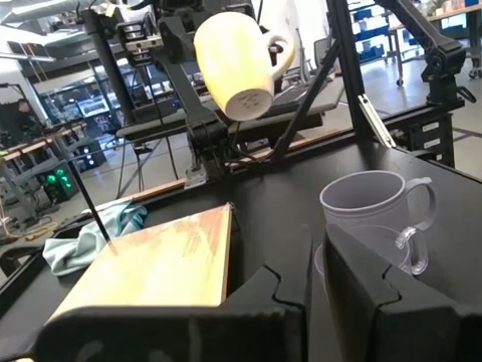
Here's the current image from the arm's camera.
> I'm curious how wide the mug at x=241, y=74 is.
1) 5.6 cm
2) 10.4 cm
2
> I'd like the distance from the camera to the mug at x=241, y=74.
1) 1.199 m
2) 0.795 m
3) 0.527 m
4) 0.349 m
4
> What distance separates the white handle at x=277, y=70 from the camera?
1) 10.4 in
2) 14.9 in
2
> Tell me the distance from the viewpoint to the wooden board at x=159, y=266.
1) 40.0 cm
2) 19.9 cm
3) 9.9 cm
1
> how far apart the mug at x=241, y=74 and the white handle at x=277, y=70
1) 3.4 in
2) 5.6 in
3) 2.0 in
3
